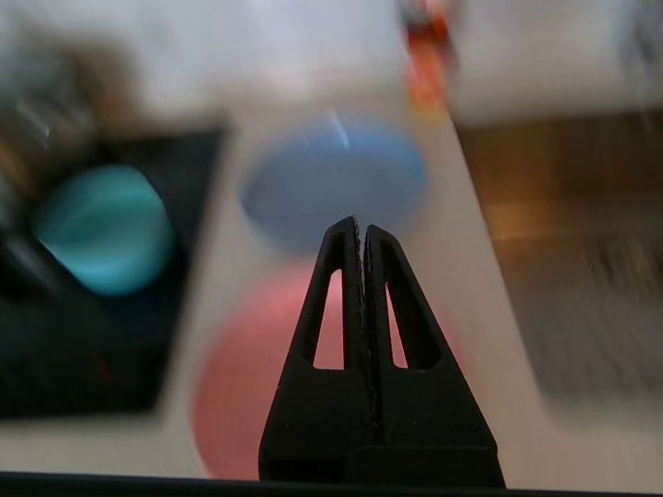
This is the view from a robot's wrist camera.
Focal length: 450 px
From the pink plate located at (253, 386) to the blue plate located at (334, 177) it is 26.8 cm.
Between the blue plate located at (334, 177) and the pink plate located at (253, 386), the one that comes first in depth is the pink plate.
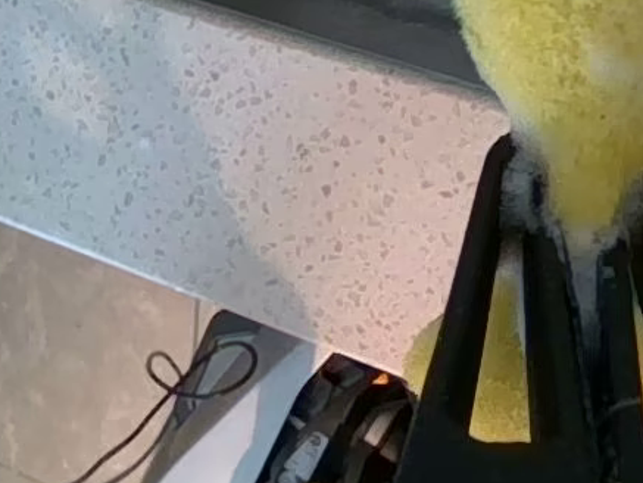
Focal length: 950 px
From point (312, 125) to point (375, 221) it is 4.0 cm.
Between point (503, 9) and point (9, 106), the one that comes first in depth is point (503, 9).
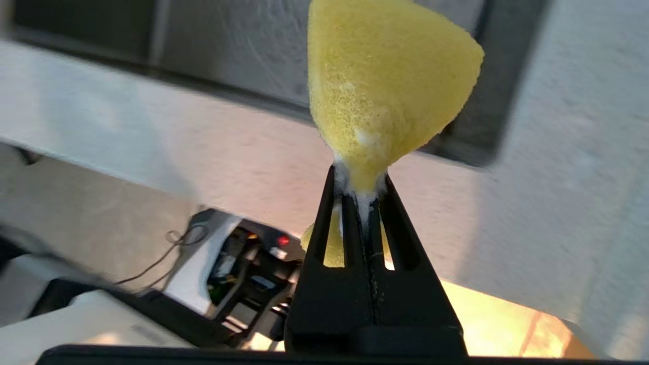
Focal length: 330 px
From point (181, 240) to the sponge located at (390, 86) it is 110.3 cm.
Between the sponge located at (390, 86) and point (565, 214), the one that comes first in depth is the sponge located at (390, 86).
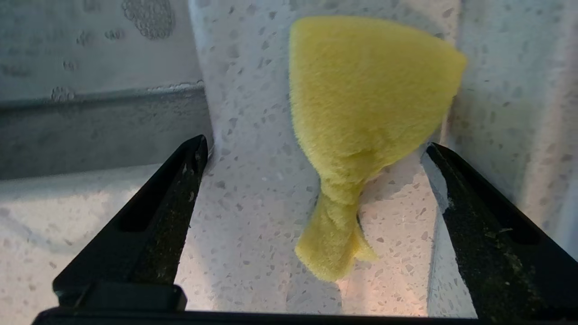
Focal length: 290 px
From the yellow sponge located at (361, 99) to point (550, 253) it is 6.8 cm.
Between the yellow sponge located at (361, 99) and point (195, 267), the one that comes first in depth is the yellow sponge located at (361, 99).
